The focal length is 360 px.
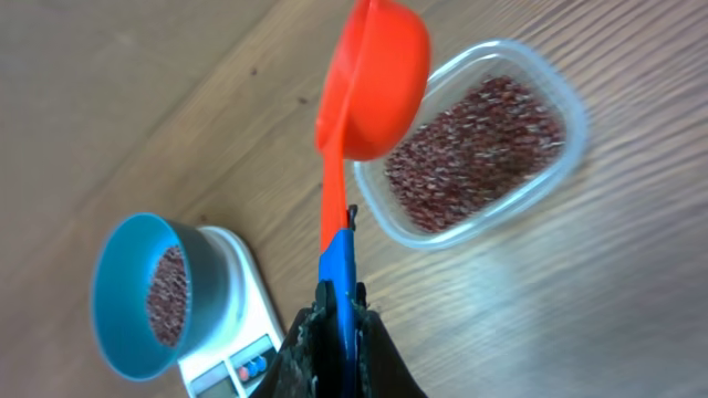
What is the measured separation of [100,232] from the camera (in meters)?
0.60

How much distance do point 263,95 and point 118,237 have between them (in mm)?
238

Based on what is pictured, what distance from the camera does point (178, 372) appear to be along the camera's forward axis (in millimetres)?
467

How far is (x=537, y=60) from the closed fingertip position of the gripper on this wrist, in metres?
0.23

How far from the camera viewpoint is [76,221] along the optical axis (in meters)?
0.64

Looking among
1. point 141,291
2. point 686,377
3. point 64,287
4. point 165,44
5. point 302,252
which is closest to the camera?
point 686,377

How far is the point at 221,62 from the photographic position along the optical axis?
0.51 meters

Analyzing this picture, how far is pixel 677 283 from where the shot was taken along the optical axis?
248 mm

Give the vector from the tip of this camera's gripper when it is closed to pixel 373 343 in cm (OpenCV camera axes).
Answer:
(0.5, -0.6, -2.3)

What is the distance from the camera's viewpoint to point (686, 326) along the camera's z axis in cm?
24.3

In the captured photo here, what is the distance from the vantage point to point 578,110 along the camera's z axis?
22.6 cm

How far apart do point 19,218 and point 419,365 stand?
0.72 metres

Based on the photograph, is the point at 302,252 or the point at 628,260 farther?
the point at 302,252

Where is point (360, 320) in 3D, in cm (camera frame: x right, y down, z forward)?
(0.2, 2.8, 8.3)

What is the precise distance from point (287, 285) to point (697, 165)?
372 millimetres

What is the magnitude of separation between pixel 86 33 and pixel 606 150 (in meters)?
0.55

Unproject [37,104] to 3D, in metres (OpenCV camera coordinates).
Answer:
(-0.407, -0.121, 0.461)

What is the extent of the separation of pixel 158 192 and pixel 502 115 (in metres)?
0.49

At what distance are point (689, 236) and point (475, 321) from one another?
163 millimetres

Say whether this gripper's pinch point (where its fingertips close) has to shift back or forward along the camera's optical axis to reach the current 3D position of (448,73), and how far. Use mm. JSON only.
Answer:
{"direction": "forward", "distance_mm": 179}

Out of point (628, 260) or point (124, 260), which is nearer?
point (628, 260)

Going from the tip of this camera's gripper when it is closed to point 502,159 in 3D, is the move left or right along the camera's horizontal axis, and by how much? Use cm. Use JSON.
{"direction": "right", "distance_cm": 11.9}

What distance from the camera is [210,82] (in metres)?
0.52

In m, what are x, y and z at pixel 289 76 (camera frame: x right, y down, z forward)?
(-0.076, -0.150, 0.444)

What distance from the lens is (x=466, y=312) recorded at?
31.1cm

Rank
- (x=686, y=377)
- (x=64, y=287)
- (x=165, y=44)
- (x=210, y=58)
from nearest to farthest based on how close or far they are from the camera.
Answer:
(x=686, y=377) < (x=165, y=44) < (x=210, y=58) < (x=64, y=287)

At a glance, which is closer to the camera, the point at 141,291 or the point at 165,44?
the point at 141,291
